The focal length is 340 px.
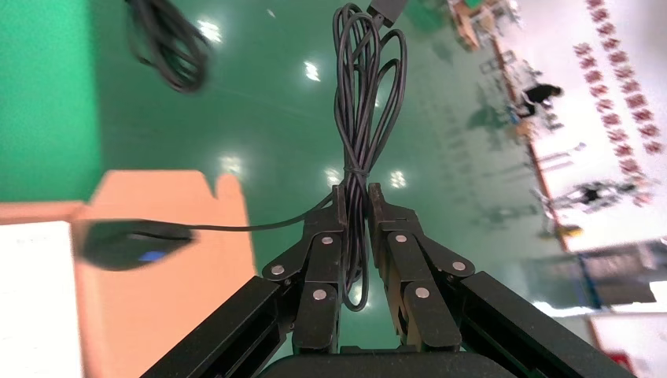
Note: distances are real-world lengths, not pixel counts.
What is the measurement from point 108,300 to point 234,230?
0.21 metres

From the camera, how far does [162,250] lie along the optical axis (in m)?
0.50

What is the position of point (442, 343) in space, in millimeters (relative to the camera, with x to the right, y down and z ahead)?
(23, 32, 72)

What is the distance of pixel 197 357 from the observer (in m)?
0.07

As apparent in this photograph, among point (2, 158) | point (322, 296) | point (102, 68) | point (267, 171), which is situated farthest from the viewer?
point (267, 171)

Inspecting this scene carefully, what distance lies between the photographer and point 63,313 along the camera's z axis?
0.42m

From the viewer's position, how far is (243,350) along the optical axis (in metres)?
0.08

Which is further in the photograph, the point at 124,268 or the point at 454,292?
the point at 124,268

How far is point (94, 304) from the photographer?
43.6cm

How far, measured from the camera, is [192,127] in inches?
24.97

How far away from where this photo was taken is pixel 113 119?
0.54m

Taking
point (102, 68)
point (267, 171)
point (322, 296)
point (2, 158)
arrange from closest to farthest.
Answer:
point (322, 296) < point (2, 158) < point (102, 68) < point (267, 171)

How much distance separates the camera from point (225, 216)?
0.61 metres

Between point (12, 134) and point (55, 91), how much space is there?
0.09 meters

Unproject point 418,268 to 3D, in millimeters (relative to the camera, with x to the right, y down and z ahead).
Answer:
(24, 22, 98)

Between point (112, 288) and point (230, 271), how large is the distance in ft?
0.57

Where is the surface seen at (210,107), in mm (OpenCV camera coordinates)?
(-248, -169, 677)

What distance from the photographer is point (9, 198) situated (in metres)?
0.42

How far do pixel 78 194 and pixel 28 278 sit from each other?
12.0 centimetres

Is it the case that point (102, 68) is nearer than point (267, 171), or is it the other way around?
point (102, 68)

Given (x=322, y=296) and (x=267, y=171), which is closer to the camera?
(x=322, y=296)

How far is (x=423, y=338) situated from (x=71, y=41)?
679 mm

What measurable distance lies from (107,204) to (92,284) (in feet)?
0.35
